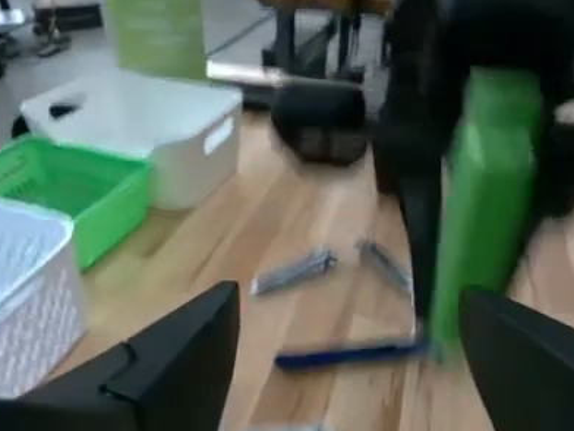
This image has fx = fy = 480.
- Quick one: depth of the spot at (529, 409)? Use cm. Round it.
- Close to 8cm.
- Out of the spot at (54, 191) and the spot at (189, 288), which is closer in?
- That would be the spot at (189, 288).
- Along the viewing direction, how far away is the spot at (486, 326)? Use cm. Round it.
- Looks like 9cm.
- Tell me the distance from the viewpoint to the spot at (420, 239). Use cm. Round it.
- About 18cm.
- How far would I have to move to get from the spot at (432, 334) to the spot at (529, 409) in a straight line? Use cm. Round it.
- roughly 10cm
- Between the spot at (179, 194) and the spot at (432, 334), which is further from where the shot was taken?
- The spot at (179, 194) is farther.
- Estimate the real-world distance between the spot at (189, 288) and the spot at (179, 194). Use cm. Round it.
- Just about 11cm.
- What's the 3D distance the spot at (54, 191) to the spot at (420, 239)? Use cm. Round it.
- Estimated: 43cm.
